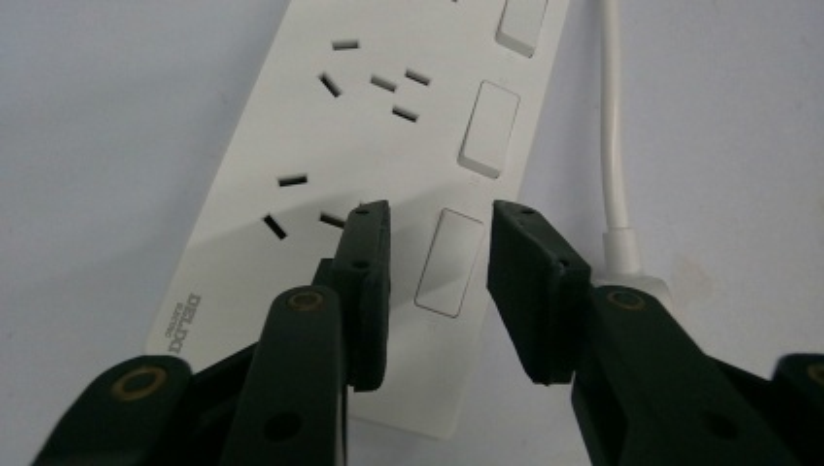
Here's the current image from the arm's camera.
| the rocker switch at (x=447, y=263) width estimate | 13 mm. |
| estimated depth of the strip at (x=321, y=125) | 120 mm. |
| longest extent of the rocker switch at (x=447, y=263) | 28 mm. |
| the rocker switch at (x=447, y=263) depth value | 123 mm. |
